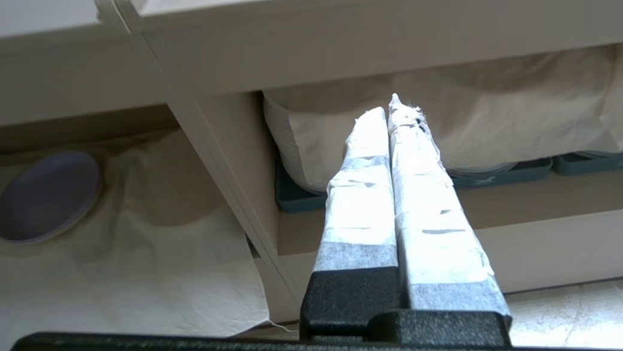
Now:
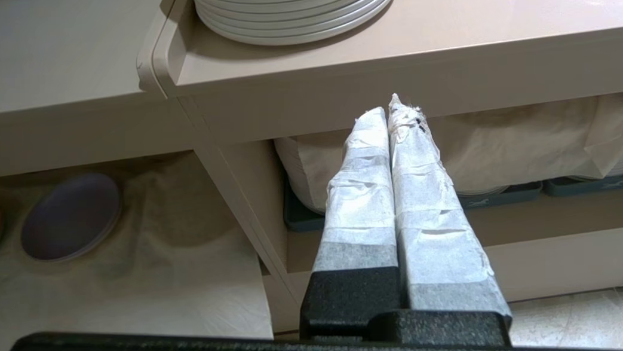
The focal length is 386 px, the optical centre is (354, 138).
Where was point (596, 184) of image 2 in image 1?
[610, 161]
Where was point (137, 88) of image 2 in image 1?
[93, 19]
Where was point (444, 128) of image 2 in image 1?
[447, 93]
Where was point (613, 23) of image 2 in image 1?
out of view
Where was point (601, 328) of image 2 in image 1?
[612, 319]
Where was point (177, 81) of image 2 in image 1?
[141, 11]
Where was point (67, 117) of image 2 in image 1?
[14, 56]
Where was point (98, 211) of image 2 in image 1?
[76, 191]
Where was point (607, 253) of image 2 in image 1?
[621, 237]
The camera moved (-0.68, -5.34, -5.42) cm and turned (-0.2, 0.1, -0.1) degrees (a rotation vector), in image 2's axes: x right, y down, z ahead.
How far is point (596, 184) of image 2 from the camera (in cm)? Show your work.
In image 1: (610, 161)
Lens distortion: small
With the camera's turn undone = (610, 161) rotated by (0.2, -0.1, 0.1) degrees = (609, 160)
Disparity in y = 160 − 184 = -24 px
Pixels from centre = 160 − 138 = 22 px
Depth = (focal length × move down − pixels from centre × move ahead) / disparity = (386 × (-5.34) − 22 × (-5.42)) / (-24) = (-2061.24 − (-119.24)) / (-24) = -1942 / (-24) = 80.9 cm
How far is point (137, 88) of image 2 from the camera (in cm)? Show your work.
In image 1: (93, 19)
Lens distortion: small
With the camera's turn undone = (93, 19) rotated by (0.2, -0.1, 0.1) degrees = (92, 17)
Disparity in y = 17 − 88 = -71 px
Pixels from centre = 17 − 138 = -121 px
Depth = (focal length × move down − pixels from centre × move ahead) / disparity = (386 × (-5.34) − (-121) × (-5.42)) / (-71) = (-2061.24 − 655.82) / (-71) = -2717.06 / (-71) = 38.3 cm
